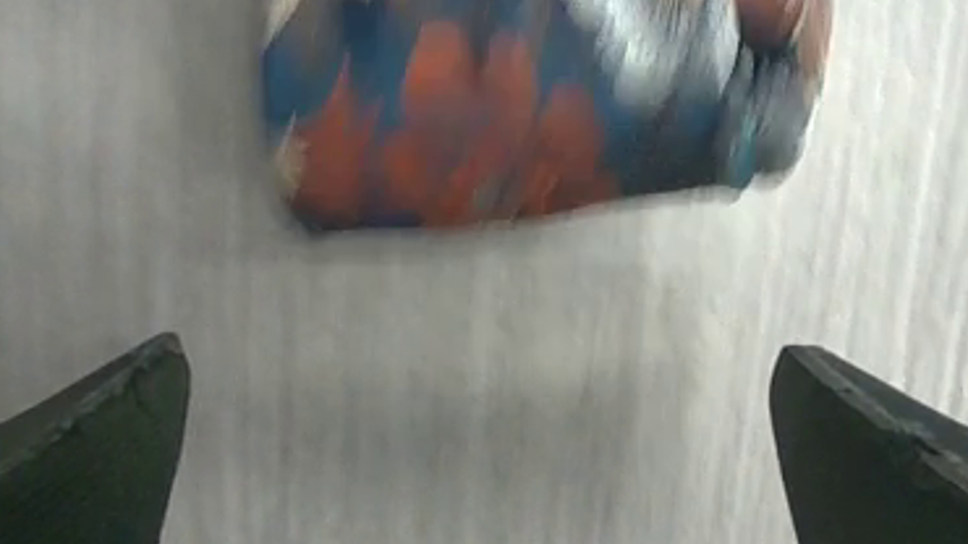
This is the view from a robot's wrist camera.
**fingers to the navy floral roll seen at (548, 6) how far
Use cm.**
5.2 cm

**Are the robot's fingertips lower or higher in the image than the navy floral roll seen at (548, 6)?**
lower

